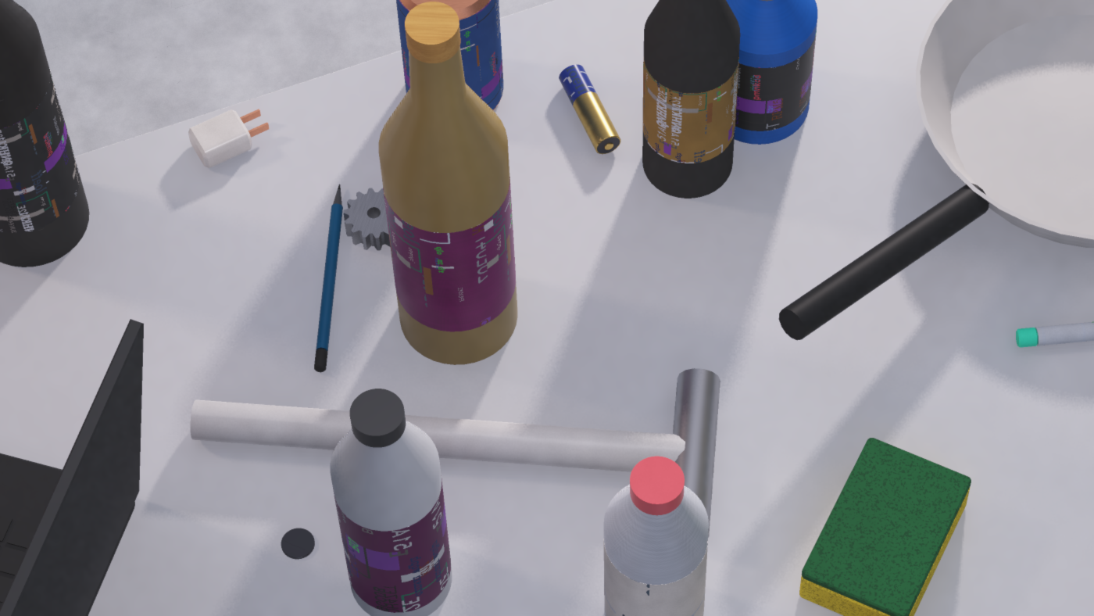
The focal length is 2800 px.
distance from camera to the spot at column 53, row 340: 6 ft
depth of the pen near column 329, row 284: 6 ft
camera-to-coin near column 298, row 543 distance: 6 ft
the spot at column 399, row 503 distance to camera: 5 ft
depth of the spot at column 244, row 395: 6 ft
